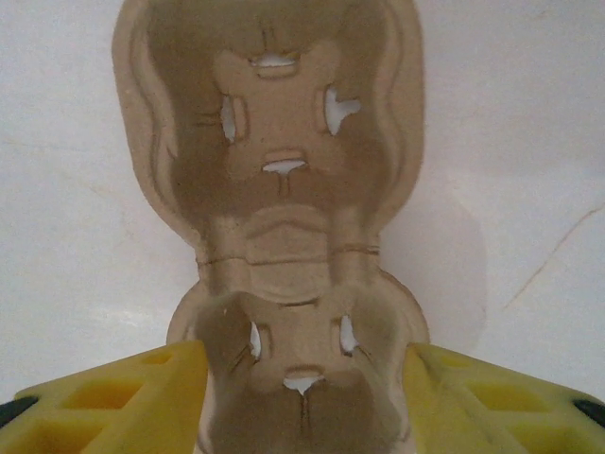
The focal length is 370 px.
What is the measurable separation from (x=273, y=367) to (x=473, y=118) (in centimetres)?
15.6

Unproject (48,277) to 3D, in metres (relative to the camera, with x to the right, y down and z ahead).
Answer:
(-0.129, 0.026, 0.188)

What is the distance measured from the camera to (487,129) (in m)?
0.171

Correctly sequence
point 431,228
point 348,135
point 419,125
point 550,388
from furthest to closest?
point 431,228
point 348,135
point 419,125
point 550,388

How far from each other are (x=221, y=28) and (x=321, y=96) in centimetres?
5.0

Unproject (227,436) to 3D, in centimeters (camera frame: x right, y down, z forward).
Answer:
(-3.3, 9.3, 16.3)

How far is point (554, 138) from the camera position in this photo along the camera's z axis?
17.2 cm

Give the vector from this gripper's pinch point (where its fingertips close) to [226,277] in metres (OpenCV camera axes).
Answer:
(-0.030, -0.014, 0.051)

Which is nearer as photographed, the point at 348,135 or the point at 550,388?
the point at 550,388

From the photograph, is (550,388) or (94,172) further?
(94,172)

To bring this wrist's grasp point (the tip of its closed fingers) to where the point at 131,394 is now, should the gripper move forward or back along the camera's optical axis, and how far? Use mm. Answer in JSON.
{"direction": "back", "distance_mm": 22}

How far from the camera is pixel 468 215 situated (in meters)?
0.180

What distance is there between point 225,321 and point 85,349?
0.289 feet

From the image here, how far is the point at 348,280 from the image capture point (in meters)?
0.148

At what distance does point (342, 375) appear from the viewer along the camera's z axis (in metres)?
0.193

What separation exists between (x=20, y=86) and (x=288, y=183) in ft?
0.435

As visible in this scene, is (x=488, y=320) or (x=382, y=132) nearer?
(x=382, y=132)

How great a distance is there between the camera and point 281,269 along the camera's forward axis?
0.461 feet

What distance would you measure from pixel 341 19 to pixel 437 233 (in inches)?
4.14

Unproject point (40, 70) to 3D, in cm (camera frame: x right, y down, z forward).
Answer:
(-11.9, -7.1, 16.8)

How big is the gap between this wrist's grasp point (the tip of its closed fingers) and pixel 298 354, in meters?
0.104

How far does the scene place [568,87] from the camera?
167 mm

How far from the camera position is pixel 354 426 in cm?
17.0

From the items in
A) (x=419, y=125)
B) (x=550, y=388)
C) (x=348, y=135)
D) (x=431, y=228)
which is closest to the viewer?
(x=550, y=388)

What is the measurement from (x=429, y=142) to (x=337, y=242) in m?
0.071

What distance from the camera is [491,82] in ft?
0.547

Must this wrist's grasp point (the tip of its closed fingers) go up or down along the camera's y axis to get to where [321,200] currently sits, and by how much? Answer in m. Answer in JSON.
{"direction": "up", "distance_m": 0.044}
